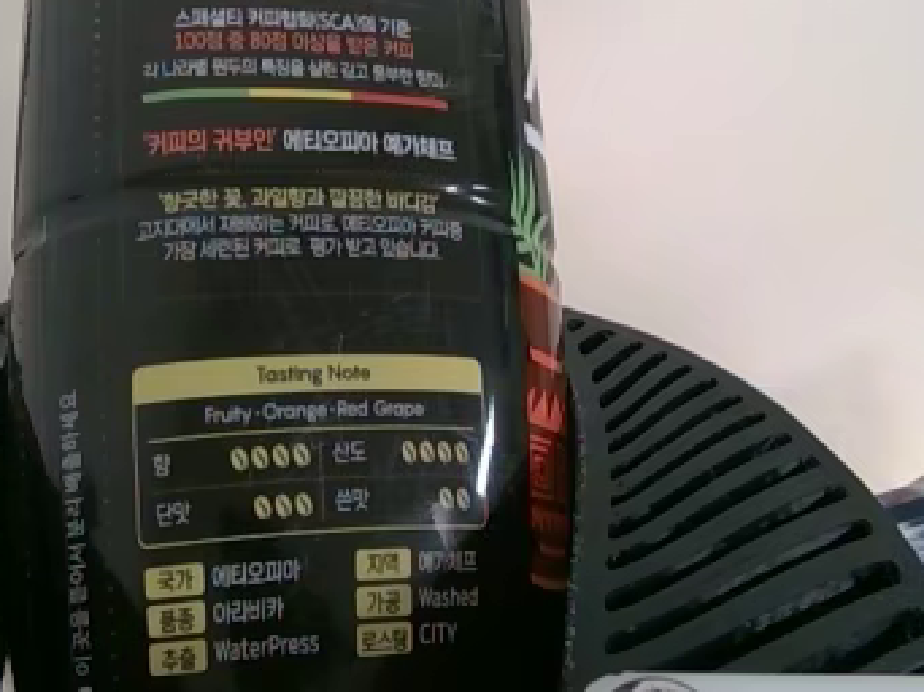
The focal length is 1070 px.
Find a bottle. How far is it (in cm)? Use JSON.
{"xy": [290, 401], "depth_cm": 9.2}
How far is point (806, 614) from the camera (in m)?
0.079
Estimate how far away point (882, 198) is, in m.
0.272
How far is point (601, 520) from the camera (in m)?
0.089
